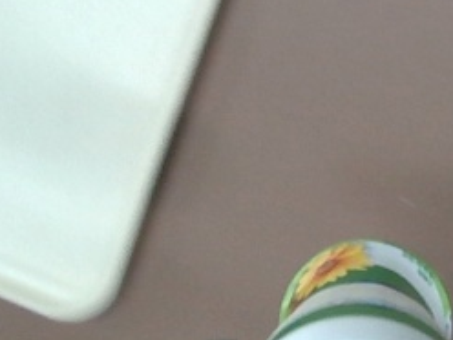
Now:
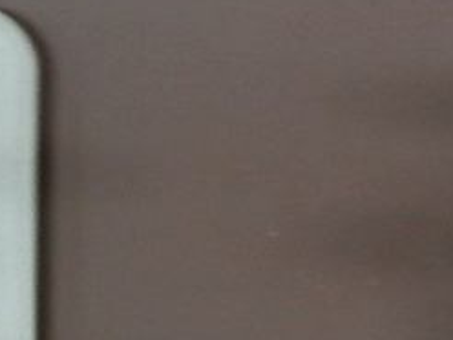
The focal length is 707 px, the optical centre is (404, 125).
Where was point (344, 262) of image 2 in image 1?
out of view
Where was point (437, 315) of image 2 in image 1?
out of view
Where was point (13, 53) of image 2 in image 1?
out of view
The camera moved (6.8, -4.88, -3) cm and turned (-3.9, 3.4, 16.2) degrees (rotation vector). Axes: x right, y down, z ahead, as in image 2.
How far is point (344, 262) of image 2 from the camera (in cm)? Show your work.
In image 1: out of view, so can't triangulate
Depth by eye ≈ 43.7 cm
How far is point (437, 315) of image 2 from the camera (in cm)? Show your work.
In image 1: out of view, so can't triangulate
Depth by eye ≈ 44.9 cm
